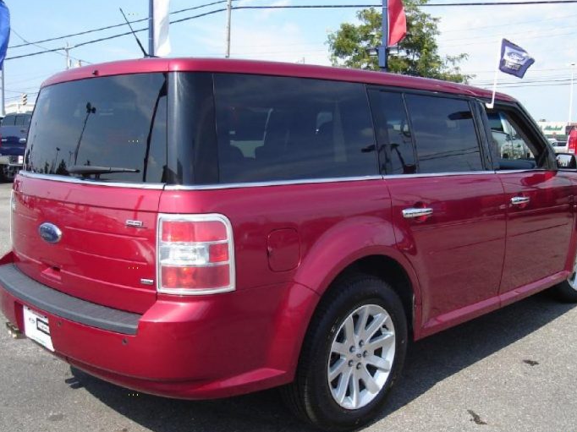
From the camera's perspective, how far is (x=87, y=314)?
2573 millimetres

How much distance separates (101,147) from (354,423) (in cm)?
191

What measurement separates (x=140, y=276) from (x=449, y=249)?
6.21 feet

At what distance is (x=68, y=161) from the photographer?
2.93 metres

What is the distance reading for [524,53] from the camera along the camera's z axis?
4966 mm

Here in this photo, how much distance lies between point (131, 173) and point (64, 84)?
906 millimetres

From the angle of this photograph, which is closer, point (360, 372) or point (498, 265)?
point (360, 372)

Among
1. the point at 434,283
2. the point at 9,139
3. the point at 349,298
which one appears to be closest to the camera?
the point at 349,298

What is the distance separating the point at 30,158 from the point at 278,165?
1.58 m

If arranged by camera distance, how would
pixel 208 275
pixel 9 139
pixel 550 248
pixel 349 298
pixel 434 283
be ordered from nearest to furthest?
pixel 208 275, pixel 349 298, pixel 434 283, pixel 550 248, pixel 9 139

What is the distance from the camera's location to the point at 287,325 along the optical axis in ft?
8.41

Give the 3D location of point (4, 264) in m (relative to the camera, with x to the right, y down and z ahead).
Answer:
(-1.73, 0.29, 3.46)

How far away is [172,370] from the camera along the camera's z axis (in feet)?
7.70

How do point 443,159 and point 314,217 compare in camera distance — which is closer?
point 314,217

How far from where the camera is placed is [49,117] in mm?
3194

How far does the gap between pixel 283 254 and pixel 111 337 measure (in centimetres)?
83

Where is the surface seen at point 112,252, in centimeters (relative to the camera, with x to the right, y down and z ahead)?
(-78, 16, 252)

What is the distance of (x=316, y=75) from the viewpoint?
2959 millimetres

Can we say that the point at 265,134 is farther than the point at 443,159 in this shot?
No

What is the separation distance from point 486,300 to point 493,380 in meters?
0.55

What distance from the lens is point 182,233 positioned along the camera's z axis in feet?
7.62

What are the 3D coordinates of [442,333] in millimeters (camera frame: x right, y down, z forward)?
(1243, 947, 4497)

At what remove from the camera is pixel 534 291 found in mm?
4293
